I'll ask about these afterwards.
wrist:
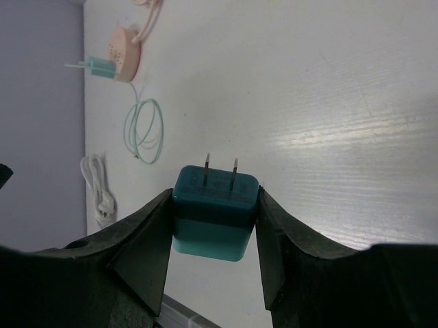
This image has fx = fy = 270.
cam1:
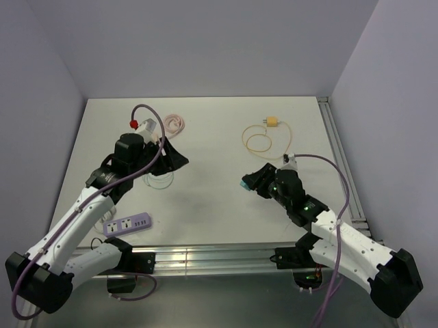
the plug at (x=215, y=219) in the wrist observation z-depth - 12.6 centimeters
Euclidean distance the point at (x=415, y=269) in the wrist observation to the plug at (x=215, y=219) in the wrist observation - 9.9 centimeters
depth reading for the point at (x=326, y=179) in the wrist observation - 23.3 centimeters
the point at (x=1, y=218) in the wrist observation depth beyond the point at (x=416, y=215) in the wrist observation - 44.8 centimeters
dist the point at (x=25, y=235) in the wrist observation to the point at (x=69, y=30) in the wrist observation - 57.0 centimeters
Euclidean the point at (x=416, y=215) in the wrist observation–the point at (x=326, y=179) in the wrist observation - 7.0 centimeters
